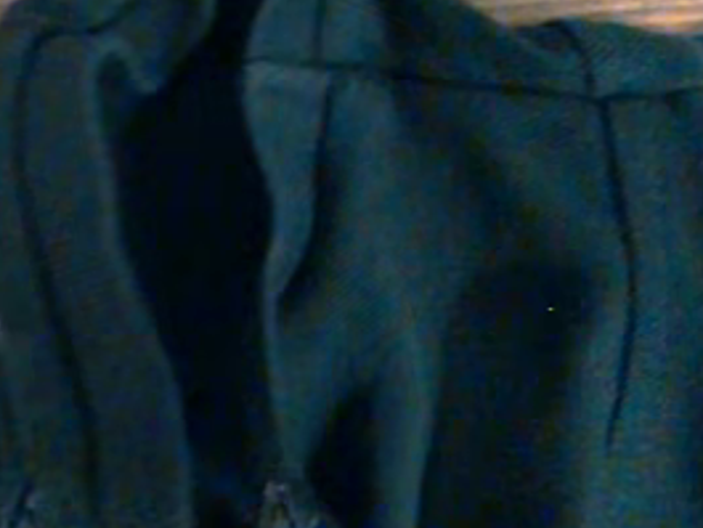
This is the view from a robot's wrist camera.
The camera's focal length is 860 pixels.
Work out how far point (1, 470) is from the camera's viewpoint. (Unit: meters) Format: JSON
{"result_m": 0.132}

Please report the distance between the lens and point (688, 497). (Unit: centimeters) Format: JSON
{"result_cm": 14.1}

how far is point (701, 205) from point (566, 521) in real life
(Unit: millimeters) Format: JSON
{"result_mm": 51}

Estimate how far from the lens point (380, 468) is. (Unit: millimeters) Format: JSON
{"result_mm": 138}

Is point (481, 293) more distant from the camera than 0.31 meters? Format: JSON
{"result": false}

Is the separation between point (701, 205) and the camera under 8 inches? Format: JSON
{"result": true}

